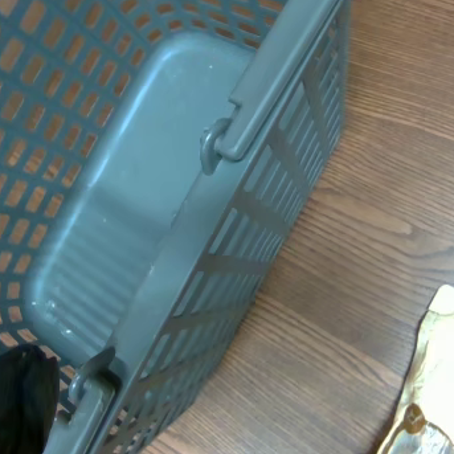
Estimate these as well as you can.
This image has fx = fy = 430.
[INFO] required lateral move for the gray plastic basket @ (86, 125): Left
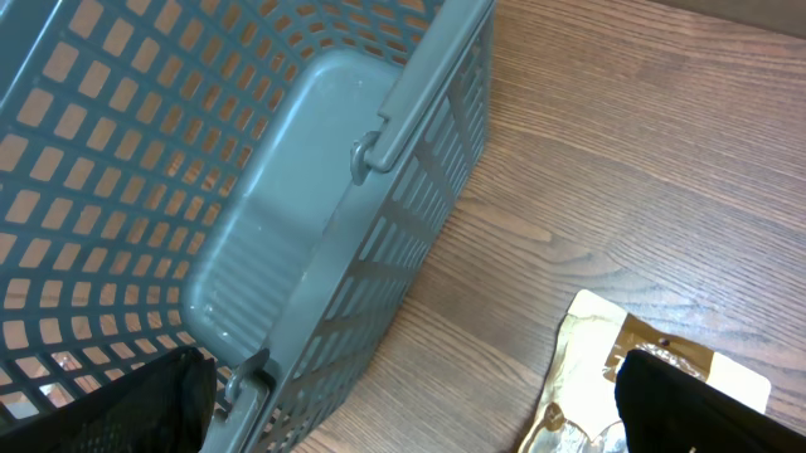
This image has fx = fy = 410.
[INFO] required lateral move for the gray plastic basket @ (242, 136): Left
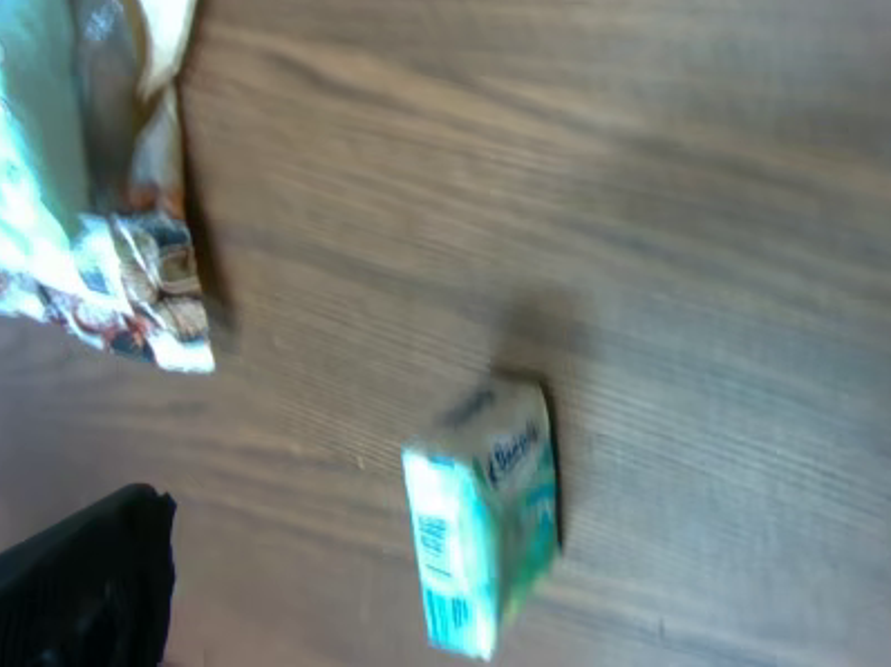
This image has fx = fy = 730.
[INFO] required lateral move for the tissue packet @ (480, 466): Left
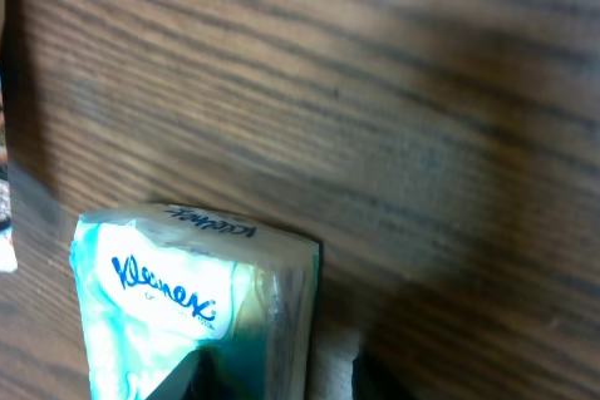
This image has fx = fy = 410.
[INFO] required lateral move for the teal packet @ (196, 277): Left
